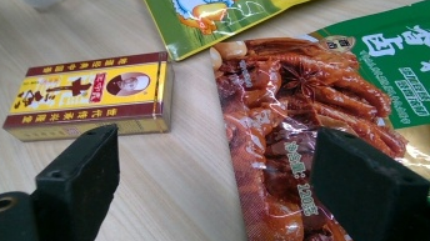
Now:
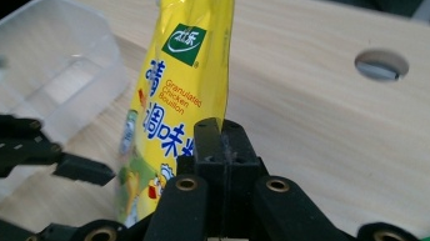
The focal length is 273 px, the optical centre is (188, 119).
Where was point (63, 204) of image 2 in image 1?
[107, 5]
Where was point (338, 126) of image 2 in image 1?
out of view
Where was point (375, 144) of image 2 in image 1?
out of view
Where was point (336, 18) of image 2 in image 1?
out of view
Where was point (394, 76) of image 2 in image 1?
out of view
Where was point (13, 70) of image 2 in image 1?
out of view
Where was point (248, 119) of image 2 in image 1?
out of view
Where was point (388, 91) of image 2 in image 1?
out of view
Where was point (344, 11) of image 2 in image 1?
out of view
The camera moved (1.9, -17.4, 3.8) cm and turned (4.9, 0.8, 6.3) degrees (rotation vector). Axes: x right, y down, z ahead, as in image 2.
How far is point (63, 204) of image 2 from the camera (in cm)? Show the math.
In image 1: (107, 5)
Lens distortion: small
With the camera's turn undone = (107, 5) rotated by (-4.9, -0.8, -6.3) degrees = (95, 40)
Shift in y = 40 - 204 = -164 px
Pixels from centre = 40 - 119 = -79 px
Depth = (focal length × move down - pixels from centre × move ahead) / shift = (273 × (-17.4) - (-79) × 3.8) / (-164) = (-4750.2 - (-300.2)) / (-164) = -4450 / (-164) = 27.1 cm
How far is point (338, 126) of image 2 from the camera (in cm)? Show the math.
In image 1: out of view, so can't triangulate
Depth ≈ 25.0 cm
